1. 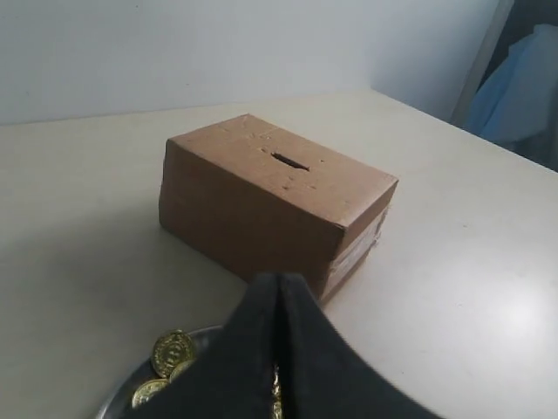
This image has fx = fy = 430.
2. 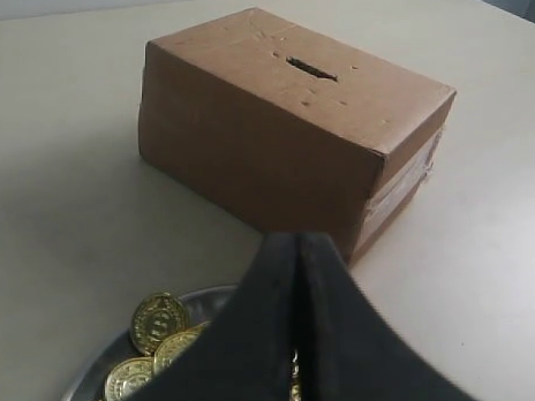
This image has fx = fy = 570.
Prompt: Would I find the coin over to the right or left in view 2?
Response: Left.

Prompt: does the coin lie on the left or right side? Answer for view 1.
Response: Left.

